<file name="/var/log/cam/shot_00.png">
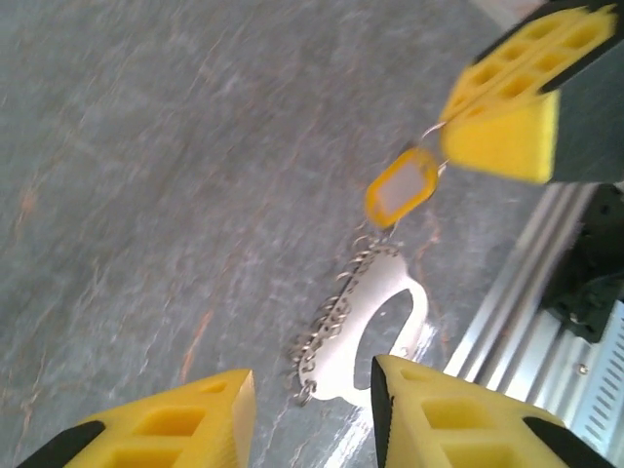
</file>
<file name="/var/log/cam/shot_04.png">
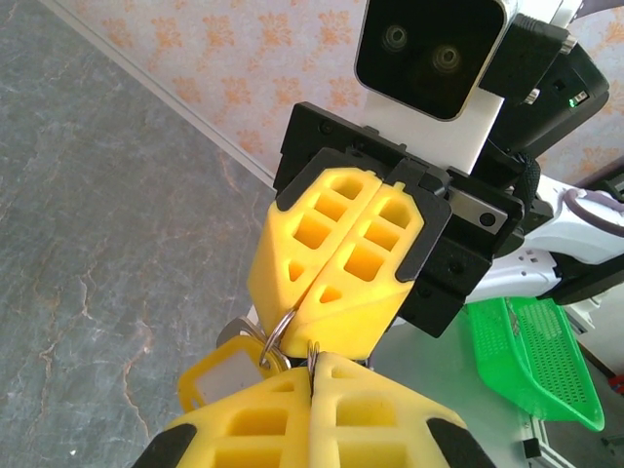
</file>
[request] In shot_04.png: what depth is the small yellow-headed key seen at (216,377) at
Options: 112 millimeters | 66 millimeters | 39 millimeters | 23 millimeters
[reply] 112 millimeters
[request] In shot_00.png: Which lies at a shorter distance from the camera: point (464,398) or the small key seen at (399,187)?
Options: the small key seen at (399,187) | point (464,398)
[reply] point (464,398)
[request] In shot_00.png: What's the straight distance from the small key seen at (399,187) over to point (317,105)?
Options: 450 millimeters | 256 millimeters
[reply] 256 millimeters
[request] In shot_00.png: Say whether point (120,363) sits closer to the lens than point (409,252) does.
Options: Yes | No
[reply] Yes
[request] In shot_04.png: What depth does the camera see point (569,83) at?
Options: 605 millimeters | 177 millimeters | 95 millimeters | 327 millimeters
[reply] 177 millimeters
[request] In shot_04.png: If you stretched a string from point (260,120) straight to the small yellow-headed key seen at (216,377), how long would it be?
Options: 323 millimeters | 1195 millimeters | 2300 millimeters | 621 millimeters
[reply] 621 millimeters
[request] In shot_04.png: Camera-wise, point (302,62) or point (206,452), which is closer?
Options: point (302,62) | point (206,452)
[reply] point (206,452)
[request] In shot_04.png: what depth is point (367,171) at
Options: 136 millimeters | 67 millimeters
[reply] 136 millimeters
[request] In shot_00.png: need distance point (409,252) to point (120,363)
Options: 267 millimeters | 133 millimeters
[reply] 267 millimeters
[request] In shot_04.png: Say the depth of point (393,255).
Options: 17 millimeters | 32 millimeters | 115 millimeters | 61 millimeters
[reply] 115 millimeters
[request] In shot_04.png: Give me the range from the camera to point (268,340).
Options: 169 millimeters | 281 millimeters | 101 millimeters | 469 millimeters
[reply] 101 millimeters
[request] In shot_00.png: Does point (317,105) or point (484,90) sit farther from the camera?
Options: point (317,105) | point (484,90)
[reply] point (317,105)
